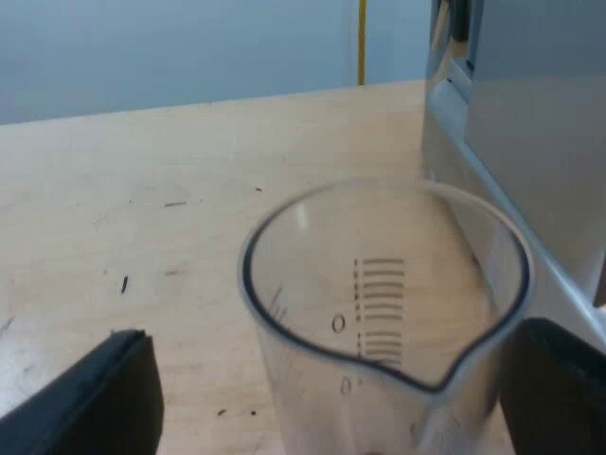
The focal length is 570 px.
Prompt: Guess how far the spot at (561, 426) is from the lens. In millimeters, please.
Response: around 94 millimetres

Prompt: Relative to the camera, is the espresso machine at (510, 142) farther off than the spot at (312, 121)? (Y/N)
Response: N

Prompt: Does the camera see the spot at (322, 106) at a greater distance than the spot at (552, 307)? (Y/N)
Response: Y

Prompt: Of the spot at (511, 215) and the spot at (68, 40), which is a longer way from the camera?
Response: the spot at (68, 40)

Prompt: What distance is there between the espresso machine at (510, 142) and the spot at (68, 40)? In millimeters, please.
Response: around 697 millimetres

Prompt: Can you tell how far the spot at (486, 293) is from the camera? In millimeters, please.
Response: around 252 millimetres

